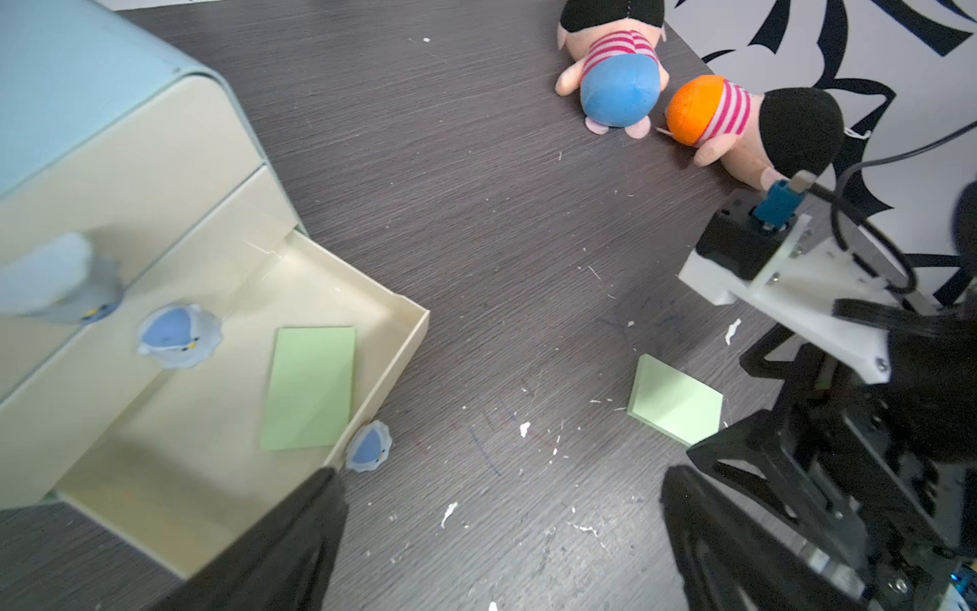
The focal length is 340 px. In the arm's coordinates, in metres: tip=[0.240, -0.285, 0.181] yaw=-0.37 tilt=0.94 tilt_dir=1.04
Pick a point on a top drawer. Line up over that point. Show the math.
Top drawer: pixel (130, 189)
Going straight down, the gripper lands at: (448, 478)
Error right in the image ≈ -0.137 m
Error up in the image ≈ 0.094 m
Image right, in the arm's axes = (cos(yaw), sin(yaw)) = (cos(-0.37), sin(-0.37)) = (0.932, -0.362)
Image up, in the arm's axes = (-sin(yaw), cos(yaw)) = (0.362, 0.932)
Move = error right * image right + error up * image up = -0.137 * (0.932, -0.362) + 0.094 * (0.362, 0.932) = (-0.094, 0.137) m
Goal = tip + move = (0.240, -0.285) + (-0.094, 0.137) = (0.146, -0.148) m
Length of the move = sqrt((-0.094)^2 + 0.137^2) = 0.166 m
Lined up before moving (within 0.02 m)? 0.166 >= 0.02, so no
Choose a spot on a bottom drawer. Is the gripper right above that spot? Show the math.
Bottom drawer: pixel (178, 480)
Going straight down, the gripper lands at: (448, 478)
Error right in the image ≈ -0.168 m
Error up in the image ≈ 0.000 m
Image right, in the arm's axes = (cos(yaw), sin(yaw)) = (cos(-0.37), sin(-0.37)) = (0.932, -0.362)
Image up, in the arm's axes = (-sin(yaw), cos(yaw)) = (0.362, 0.932)
Move = error right * image right + error up * image up = -0.168 * (0.932, -0.362) + 0.000 * (0.362, 0.932) = (-0.157, 0.061) m
Goal = tip + move = (0.240, -0.285) + (-0.157, 0.061) = (0.083, -0.224) m
Length of the move = sqrt((-0.157)^2 + 0.061^2) = 0.168 m
Lined up (within 0.02 m)? 0.168 >= 0.02, so no
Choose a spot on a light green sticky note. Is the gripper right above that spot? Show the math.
Light green sticky note: pixel (673, 401)
Going straight down, the gripper lands at: (448, 478)
Error right in the image ≈ 0.190 m
Error up in the image ≈ 0.054 m
Image right, in the arm's axes = (cos(yaw), sin(yaw)) = (cos(-0.37), sin(-0.37)) = (0.932, -0.362)
Image up, in the arm's axes = (-sin(yaw), cos(yaw)) = (0.362, 0.932)
Move = error right * image right + error up * image up = 0.190 * (0.932, -0.362) + 0.054 * (0.362, 0.932) = (0.197, -0.018) m
Goal = tip + move = (0.240, -0.285) + (0.197, -0.018) = (0.437, -0.303) m
Length of the move = sqrt(0.197^2 + (-0.018)^2) = 0.198 m
Lined up (within 0.02 m)? 0.198 >= 0.02, so no
